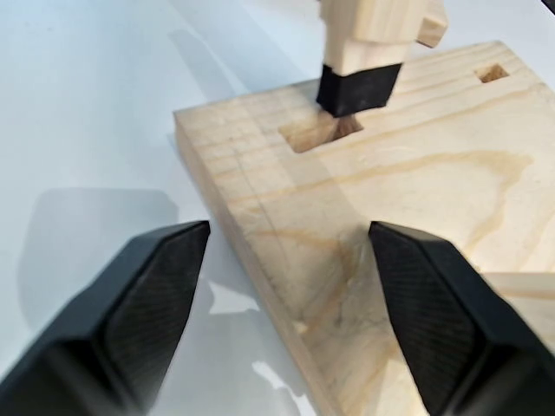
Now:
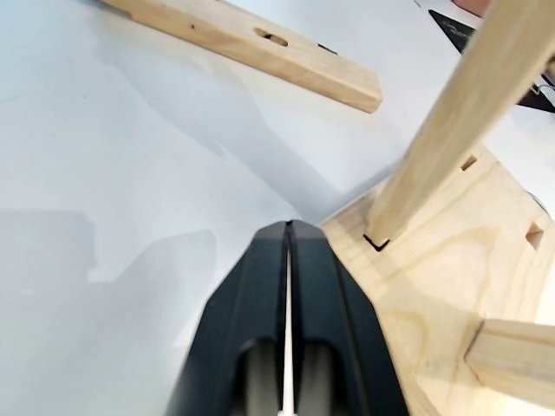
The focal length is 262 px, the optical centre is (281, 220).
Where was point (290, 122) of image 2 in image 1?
hidden
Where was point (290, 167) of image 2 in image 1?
hidden
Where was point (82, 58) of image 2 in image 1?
out of view
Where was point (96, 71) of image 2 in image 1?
out of view
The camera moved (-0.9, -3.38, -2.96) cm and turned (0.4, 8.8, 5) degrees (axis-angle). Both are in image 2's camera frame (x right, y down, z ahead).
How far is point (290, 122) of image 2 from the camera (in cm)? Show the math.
Match in image 1: hidden, so can't triangulate
Estimated depth ≈ 19.3 cm
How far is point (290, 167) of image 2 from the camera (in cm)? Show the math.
Match in image 1: hidden, so can't triangulate
Estimated depth ≈ 17.5 cm
